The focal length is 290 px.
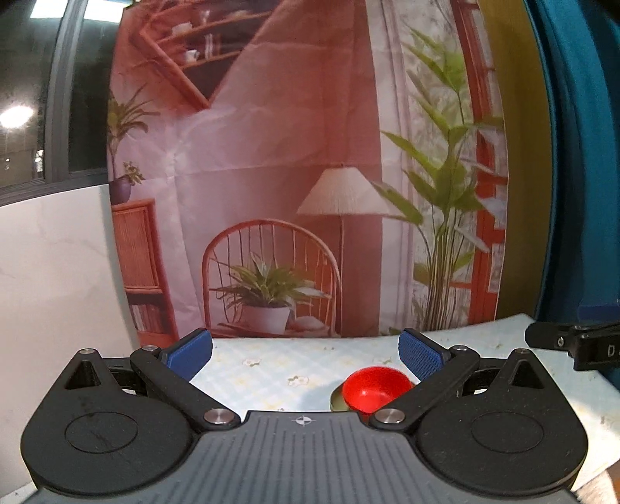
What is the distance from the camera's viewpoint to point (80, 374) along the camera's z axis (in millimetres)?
73

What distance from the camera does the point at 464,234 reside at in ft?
2.261

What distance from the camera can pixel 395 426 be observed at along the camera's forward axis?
5.7 cm

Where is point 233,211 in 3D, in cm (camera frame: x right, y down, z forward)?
(-18.2, -13.5, 74.2)

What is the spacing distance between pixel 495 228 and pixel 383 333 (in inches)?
17.28

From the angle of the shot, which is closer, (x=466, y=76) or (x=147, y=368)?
(x=147, y=368)

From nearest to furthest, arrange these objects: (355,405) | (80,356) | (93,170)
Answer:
(80,356), (355,405), (93,170)

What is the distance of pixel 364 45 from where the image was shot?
57.6cm

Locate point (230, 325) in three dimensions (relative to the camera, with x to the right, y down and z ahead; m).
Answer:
(-0.217, 0.186, 0.845)

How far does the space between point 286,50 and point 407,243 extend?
0.593 meters

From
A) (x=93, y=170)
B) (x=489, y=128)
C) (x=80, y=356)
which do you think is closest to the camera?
(x=80, y=356)

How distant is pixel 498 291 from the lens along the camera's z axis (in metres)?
0.719

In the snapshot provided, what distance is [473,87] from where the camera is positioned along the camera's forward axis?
56.9 centimetres

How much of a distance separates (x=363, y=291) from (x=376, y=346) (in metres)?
0.154

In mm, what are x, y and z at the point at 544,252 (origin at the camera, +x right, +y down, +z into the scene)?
(784, -34, 706)

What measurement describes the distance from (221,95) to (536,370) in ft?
2.640

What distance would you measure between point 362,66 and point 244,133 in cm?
34.6

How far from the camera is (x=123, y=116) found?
68.8cm

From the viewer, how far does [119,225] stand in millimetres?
793

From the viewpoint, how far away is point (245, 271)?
0.788 meters

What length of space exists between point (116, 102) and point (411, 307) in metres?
1.088

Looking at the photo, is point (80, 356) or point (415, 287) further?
point (415, 287)

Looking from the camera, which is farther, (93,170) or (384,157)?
(93,170)
